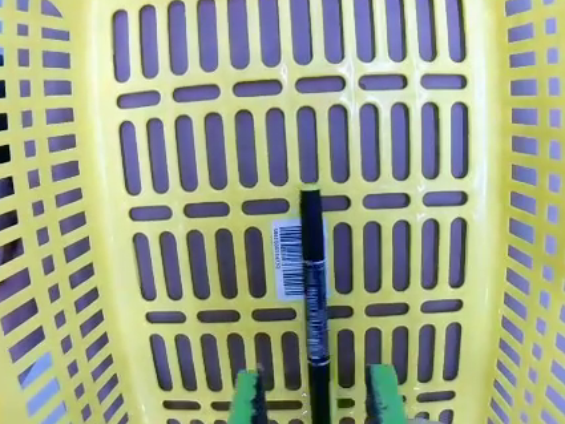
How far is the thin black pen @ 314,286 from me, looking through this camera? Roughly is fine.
21 cm
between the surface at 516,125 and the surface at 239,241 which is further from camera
the surface at 239,241
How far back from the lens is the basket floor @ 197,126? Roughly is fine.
21 cm
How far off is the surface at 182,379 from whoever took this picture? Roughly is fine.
24 cm
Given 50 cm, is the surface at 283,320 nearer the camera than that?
yes
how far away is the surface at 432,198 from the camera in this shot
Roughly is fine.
22 cm
